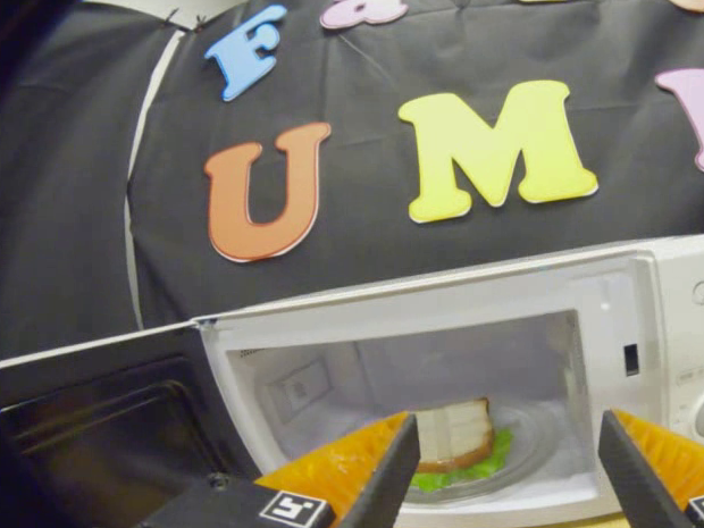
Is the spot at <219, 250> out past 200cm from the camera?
no
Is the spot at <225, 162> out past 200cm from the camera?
no
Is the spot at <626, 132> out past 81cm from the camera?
no
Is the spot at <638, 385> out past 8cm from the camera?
yes
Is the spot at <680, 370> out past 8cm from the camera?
yes
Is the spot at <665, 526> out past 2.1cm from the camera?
yes
